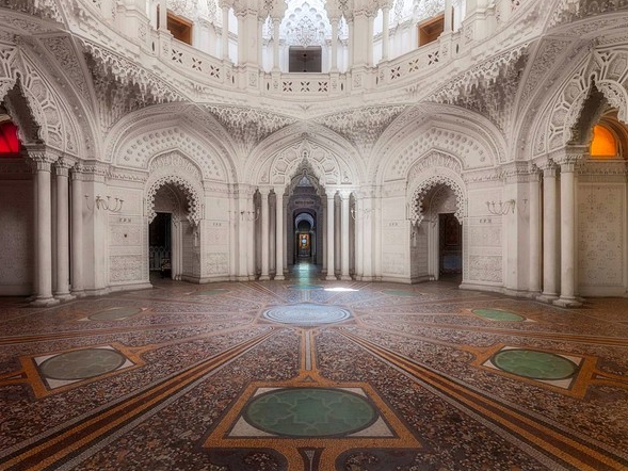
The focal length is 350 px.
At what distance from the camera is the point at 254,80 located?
35.0ft

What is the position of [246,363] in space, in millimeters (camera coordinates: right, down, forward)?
(-762, 1455, 3937)

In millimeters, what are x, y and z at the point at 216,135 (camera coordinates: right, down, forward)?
(-3103, -3188, 11077)

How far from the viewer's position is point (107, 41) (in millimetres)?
7154

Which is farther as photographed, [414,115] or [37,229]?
[414,115]

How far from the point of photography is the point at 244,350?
174 inches

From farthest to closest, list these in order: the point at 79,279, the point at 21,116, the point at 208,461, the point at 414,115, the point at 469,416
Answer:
the point at 414,115 → the point at 79,279 → the point at 21,116 → the point at 469,416 → the point at 208,461

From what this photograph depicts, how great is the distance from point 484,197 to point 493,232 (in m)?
0.98

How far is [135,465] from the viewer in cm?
218

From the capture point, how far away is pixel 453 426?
104 inches

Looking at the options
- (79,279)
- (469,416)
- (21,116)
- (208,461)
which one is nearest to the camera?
(208,461)

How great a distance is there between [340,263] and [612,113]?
28.8 feet

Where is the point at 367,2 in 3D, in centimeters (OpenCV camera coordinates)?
(164, -716, 1066)

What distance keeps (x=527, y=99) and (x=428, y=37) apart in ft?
18.4

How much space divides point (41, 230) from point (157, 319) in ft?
11.8

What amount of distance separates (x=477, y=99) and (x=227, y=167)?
7675 mm

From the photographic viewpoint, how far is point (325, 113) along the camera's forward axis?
10826mm

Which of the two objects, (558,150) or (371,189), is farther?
(371,189)

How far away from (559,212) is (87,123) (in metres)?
11.1

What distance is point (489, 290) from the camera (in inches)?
362

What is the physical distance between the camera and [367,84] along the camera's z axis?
34.6 feet

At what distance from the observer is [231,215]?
1184 cm

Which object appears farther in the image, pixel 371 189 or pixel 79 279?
pixel 371 189
